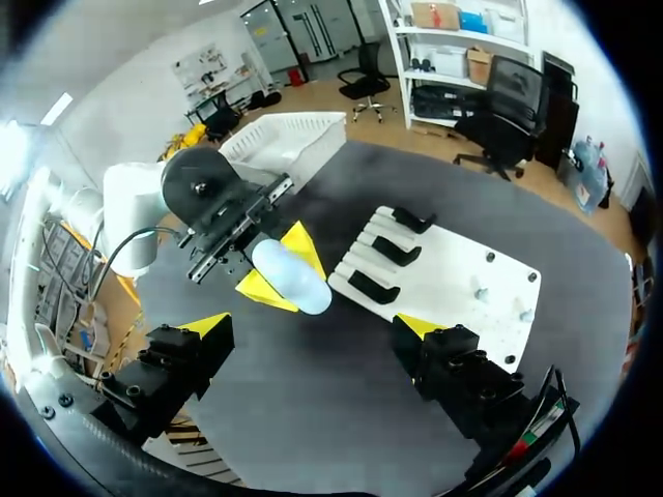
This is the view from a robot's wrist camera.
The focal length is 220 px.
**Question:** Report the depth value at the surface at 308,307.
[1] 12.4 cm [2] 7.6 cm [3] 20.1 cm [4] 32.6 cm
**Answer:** 1

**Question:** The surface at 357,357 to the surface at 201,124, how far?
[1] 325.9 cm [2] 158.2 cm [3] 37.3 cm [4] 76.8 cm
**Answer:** 1

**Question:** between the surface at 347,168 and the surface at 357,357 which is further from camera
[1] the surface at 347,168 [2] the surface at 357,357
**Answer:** 1

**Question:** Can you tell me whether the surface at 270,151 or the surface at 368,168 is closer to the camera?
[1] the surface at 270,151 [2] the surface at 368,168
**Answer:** 2

